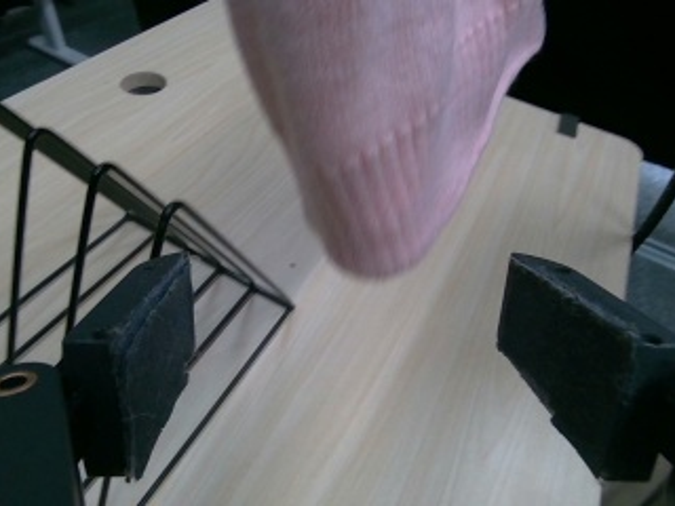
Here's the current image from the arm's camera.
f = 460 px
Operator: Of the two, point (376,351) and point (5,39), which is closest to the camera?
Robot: Point (376,351)
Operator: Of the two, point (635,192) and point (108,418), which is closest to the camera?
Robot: Point (108,418)
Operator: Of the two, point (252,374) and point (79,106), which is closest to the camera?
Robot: Point (252,374)
